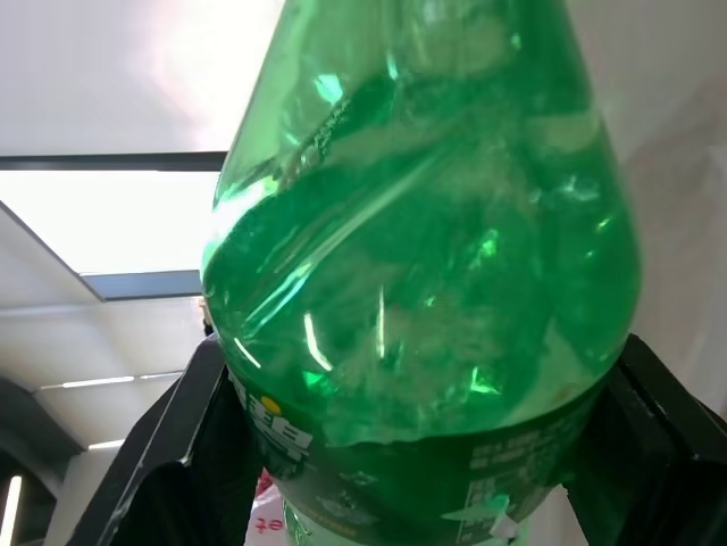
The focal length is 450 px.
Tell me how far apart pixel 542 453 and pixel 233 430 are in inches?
1.81

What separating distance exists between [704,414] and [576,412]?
20 millimetres

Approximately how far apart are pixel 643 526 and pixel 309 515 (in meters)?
0.05

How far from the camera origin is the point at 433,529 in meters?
0.06

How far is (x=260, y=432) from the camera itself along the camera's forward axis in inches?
2.53

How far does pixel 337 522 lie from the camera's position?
0.07 metres

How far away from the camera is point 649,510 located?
2.48 inches

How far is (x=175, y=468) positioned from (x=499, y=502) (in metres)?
0.04

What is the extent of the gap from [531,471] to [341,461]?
0.03 metres

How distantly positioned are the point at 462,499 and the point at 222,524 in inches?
1.44

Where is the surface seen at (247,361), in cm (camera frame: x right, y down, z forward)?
(-1.5, 1.2, 6.2)

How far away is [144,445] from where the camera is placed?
62mm

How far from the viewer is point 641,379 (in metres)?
0.07

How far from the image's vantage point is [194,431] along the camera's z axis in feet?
0.20

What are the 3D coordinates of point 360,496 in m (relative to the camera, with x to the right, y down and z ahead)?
(0.000, 0.030, 0.060)

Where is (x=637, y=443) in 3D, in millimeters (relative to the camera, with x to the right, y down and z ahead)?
(40, 24, 63)

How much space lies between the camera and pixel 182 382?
7.1 centimetres

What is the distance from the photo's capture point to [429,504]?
0.06 m
